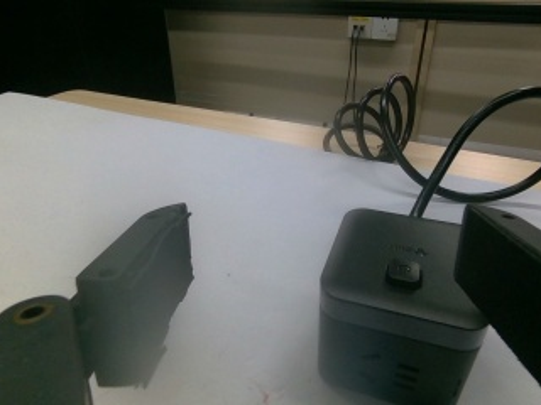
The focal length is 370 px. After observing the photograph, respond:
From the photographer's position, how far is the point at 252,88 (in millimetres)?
1572

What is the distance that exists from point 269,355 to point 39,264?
163mm

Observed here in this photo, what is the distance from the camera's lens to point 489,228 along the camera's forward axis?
82mm

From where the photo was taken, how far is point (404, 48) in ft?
4.12

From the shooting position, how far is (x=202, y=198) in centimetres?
29.5

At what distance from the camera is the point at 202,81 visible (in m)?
1.66

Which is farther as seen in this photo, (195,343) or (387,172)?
(387,172)

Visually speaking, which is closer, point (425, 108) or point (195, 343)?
point (195, 343)

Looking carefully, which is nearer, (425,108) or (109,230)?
(109,230)

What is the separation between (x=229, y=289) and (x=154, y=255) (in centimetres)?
13.9

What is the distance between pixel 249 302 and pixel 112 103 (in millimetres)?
469

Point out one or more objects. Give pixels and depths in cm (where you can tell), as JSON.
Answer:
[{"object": "black cube-shaped power adapter", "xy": [401, 296], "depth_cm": 12.7}, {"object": "thick black cable", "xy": [491, 144]}]

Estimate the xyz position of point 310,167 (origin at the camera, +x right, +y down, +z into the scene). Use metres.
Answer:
(0.036, -0.031, 0.329)

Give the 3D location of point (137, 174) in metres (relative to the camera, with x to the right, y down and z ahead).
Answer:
(-0.118, -0.025, 0.334)

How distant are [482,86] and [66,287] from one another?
1.39 metres

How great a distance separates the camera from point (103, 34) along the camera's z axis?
1.09 meters

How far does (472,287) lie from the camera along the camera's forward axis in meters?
0.09

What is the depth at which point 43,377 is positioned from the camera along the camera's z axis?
1.98 inches
